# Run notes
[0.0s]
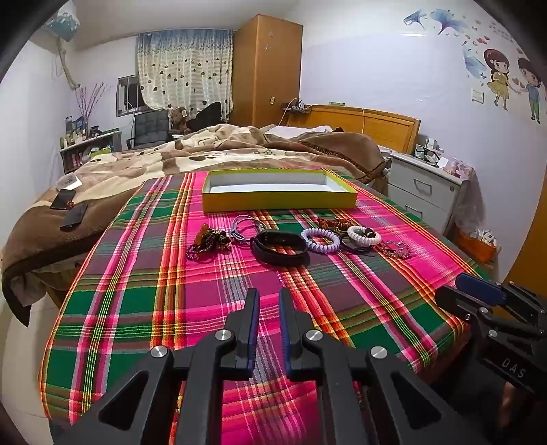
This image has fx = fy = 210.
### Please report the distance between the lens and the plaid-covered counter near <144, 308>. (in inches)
6.4 in

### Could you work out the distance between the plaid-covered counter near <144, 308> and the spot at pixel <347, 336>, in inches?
7.2 in

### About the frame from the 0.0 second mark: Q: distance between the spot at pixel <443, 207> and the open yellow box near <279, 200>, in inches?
34.2 in

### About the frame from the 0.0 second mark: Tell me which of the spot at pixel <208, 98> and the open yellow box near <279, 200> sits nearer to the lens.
The open yellow box near <279, 200>

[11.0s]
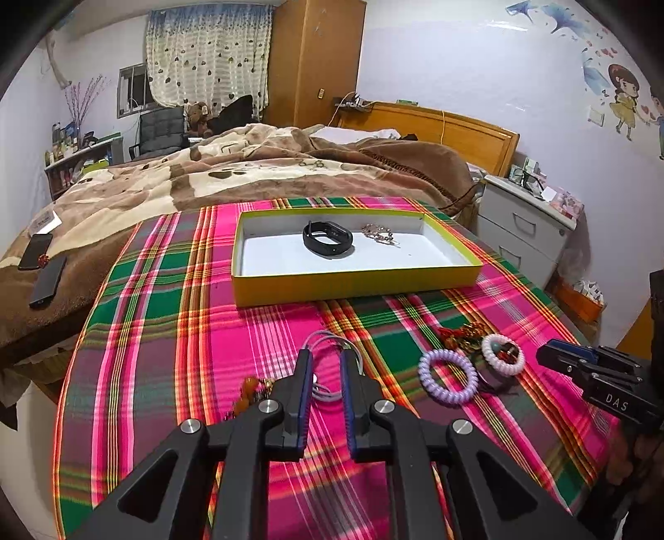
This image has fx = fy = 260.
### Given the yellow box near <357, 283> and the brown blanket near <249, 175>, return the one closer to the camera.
The yellow box

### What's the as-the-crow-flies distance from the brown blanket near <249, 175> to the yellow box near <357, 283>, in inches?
26.5 in

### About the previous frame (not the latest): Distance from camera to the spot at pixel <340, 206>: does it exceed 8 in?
Yes

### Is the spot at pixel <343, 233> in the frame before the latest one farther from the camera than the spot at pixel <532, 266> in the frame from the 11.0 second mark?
No

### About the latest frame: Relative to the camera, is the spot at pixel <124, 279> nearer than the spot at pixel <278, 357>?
No

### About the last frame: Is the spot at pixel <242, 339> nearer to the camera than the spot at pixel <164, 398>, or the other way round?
The spot at pixel <164, 398>

